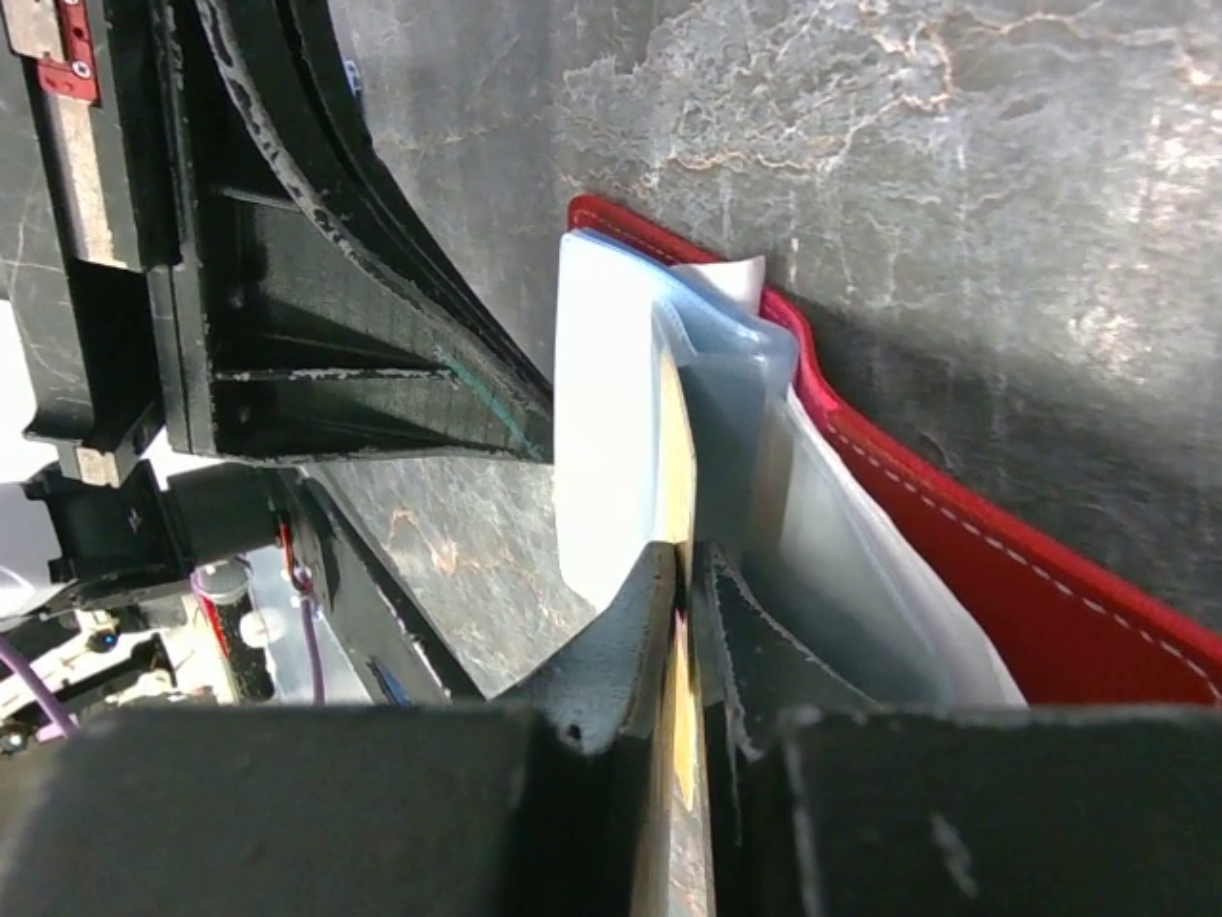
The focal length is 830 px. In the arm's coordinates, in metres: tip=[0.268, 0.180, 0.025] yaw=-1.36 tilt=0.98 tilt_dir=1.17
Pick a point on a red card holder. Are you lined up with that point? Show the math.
Red card holder: pixel (1093, 640)
Spot straight below the gripper: (768, 524)
Gap right in the image ≈ 0.065 m
Gap up in the image ≈ 0.009 m, after correcting for the viewing angle (in raw pixels, the point is below the landing spot)
Image right, in the arm's axes = (cos(yaw), sin(yaw)) = (cos(-1.36), sin(-1.36)) = (0.209, -0.978)
Image up, in the arm's axes = (-sin(yaw), cos(yaw)) = (0.978, 0.209)
Move = gap right * image right + gap up * image up = 0.065 * (0.209, -0.978) + 0.009 * (0.978, 0.209) = (0.022, -0.062) m
Target = tip + move = (0.268, 0.180) + (0.022, -0.062) = (0.290, 0.118) m
Distance to move = sqrt(0.022^2 + (-0.062)^2) = 0.066 m
Lined up (within 0.02 m)? 0.066 >= 0.02, so no
